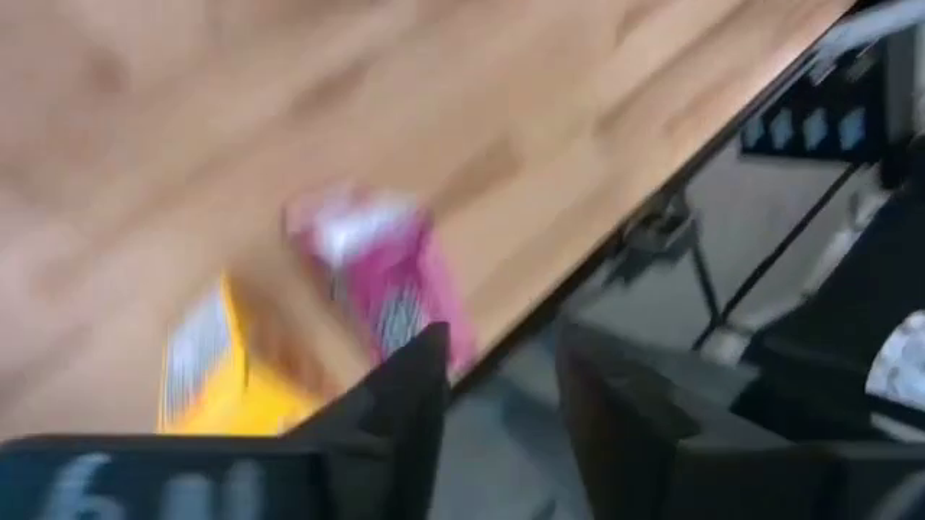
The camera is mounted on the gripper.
- Is the gripper lined up with the pink box at (383, 282) to within 2 centimetres?
= Nope.
- Measured only along the gripper's pointing direction, how far away from the fingertips is the pink box at (383, 282), in cm?
= 6.8
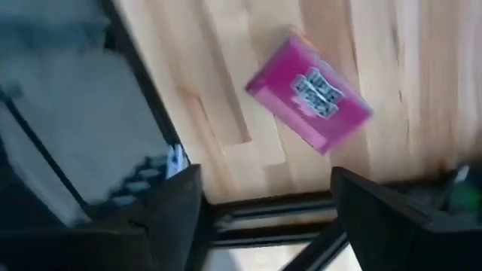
- Measured only along the gripper's pointing direction, how far away from the fingertips is the rail at (248, 207), in cm?
= 19.1
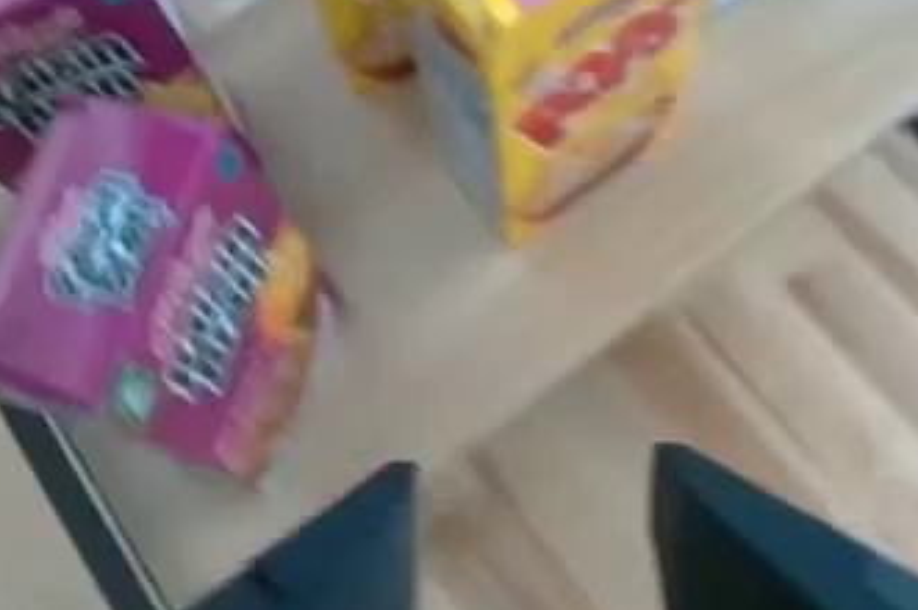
- Measured only along the gripper's pointing direction, how far away from the fingertips is the plank at (658, 189), in cm?
= 21.9
